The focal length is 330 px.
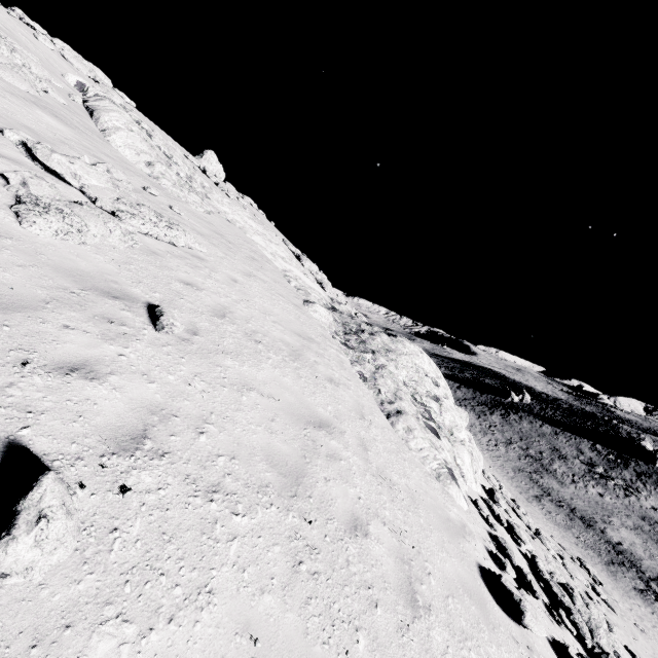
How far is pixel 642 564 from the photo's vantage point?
29922 millimetres

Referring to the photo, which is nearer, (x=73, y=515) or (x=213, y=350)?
(x=73, y=515)

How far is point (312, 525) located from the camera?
4227 millimetres

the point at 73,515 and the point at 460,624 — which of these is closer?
the point at 73,515

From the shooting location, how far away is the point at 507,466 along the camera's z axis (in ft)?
140

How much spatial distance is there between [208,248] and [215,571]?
9.62m

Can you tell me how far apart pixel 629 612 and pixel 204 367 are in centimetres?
3046

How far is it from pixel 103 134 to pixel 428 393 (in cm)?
1703

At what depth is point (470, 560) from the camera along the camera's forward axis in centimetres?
679

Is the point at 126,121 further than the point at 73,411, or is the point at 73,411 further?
the point at 126,121

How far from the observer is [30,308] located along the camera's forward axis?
13.5ft

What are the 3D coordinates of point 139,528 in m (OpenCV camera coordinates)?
(-1.70, 1.80, 2.96)

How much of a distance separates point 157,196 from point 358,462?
11.1 metres

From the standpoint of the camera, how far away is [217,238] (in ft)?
41.5

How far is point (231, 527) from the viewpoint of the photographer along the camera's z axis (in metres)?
3.54

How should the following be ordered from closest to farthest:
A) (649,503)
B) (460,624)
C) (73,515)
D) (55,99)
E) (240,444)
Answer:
(73,515), (240,444), (460,624), (55,99), (649,503)

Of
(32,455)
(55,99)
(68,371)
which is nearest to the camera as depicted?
(32,455)

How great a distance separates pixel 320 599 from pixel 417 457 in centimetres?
632

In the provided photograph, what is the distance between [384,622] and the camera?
153 inches

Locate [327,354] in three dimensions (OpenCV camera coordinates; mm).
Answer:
(-49, 799, 10430)

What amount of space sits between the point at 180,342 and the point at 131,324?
0.80m

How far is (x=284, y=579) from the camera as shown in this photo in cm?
347

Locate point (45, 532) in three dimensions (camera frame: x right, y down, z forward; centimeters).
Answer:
(-197, 141, 228)
